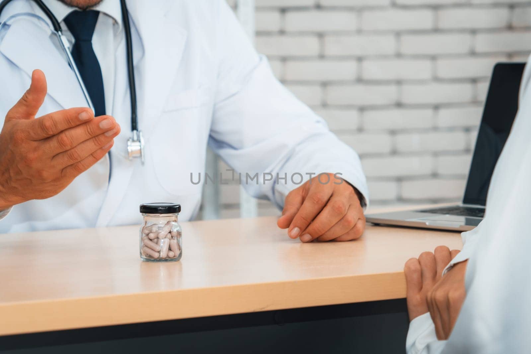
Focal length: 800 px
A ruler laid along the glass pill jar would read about 7.1 cm.
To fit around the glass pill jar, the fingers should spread 5.1 cm.
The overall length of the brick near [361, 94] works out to 17.4 cm.
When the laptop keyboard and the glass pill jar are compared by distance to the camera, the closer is the glass pill jar.
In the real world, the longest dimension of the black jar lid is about 4.8 cm.
